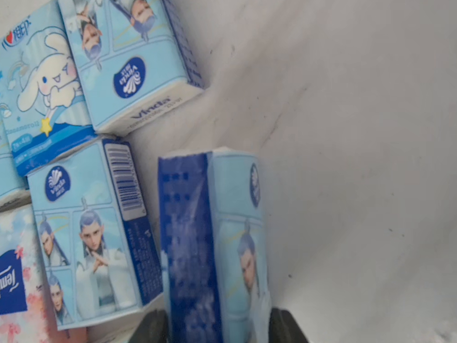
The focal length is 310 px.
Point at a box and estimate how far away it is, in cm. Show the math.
Location: (87, 200)
Endpoints: (41, 246), (147, 217)
Size in the image = √((147 − 41)² + (246 − 217)²) = 110 px
Real size ≈ 5.3 cm
Distance = focal length × real size ÷ size in the image = 310 × 5.3 ÷ 110 = 14.9 cm
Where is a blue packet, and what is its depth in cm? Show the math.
Location: (39, 92)
Endpoints: (18, 24), (57, 158)
Size in the image = √((57 − 18)² + (158 − 24)²) = 140 px
Real size ≈ 6.8 cm
Distance = focal length × real size ÷ size in the image = 310 × 6.8 ÷ 140 = 15.1 cm
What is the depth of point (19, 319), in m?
0.154
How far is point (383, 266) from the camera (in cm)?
12.0
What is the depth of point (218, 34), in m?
0.149
